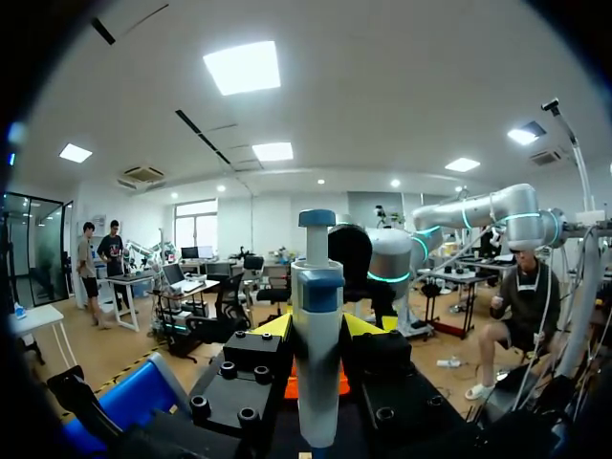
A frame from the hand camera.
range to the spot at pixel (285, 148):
2.89 m
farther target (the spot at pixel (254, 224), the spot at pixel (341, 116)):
The spot at pixel (254, 224)
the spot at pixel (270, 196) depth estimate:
5.31 m
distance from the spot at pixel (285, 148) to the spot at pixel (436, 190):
4.78 m
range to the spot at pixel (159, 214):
4.71 m
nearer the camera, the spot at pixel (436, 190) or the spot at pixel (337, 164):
The spot at pixel (337, 164)
